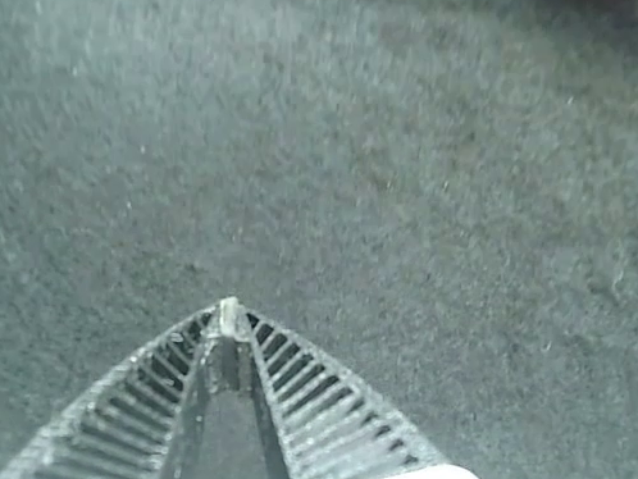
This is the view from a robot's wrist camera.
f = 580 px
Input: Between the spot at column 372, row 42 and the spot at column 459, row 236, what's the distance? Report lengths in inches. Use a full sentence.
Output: Between the spot at column 372, row 42 and the spot at column 459, row 236, the distance is 2.6 inches.
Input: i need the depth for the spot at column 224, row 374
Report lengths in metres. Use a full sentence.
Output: The estimated depth of the spot at column 224, row 374 from the camera is 0.121 metres.
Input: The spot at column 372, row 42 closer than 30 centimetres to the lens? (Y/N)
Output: Y
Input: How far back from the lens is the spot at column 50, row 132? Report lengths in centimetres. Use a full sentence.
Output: From the viewpoint of this photo, the spot at column 50, row 132 is 16.2 centimetres away.
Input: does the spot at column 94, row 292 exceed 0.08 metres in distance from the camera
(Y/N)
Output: Y
